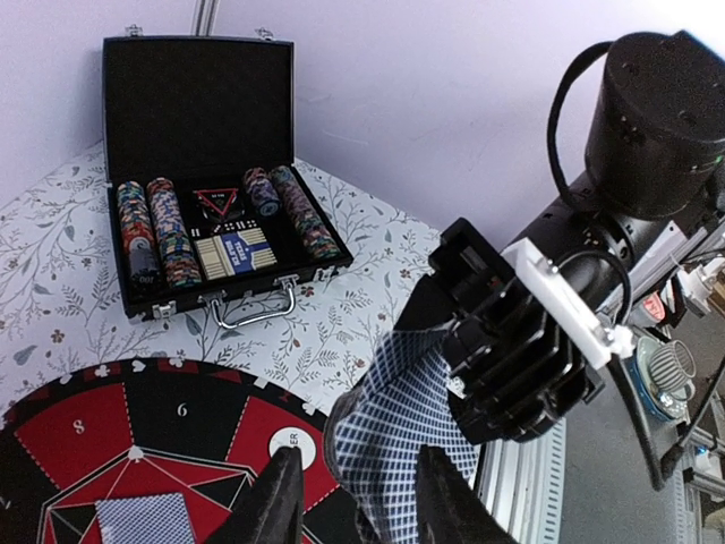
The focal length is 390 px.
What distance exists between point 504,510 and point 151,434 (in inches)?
15.85

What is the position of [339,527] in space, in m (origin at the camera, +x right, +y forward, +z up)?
(-0.019, 0.316, -0.252)

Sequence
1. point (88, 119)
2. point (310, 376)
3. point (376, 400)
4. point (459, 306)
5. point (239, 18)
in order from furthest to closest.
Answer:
point (239, 18) → point (88, 119) → point (310, 376) → point (459, 306) → point (376, 400)

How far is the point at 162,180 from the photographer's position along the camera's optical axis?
1.533 feet

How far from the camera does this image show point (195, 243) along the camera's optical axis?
0.449 meters

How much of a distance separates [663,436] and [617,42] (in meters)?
0.788

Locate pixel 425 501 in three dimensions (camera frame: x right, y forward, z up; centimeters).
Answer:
(1.6, 8.0, -5.6)

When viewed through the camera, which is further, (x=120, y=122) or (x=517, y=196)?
(x=517, y=196)

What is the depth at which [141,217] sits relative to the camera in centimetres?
42.5

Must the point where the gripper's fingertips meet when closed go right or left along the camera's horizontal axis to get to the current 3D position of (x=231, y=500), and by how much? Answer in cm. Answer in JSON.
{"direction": "left", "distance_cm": 11.8}

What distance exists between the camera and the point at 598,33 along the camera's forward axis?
1.386 feet

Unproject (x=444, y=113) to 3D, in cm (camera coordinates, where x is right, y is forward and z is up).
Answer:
(14.4, 60.4, 25.8)

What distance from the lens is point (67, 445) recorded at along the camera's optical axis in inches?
10.47

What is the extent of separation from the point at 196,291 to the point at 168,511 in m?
0.229

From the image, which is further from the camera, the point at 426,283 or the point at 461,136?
the point at 461,136

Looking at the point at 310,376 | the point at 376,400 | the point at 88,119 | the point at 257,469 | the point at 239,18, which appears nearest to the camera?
the point at 376,400

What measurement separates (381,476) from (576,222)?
13.9 centimetres

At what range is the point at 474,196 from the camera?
684 millimetres

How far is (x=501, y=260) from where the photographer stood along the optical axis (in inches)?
6.31

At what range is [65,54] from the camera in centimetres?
36.7

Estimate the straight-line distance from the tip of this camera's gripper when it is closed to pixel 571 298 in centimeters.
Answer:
7.3

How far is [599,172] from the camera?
0.136 meters

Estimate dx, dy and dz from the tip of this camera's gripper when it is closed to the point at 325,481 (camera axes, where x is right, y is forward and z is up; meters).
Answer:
(-0.033, 0.251, -0.162)

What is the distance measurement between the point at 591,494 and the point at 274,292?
1.757 feet

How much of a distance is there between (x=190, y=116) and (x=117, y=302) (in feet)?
0.927

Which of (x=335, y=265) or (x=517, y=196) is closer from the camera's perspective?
(x=335, y=265)

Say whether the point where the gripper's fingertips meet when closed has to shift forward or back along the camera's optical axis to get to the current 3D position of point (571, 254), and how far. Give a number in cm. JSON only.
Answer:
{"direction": "forward", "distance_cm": 5.6}
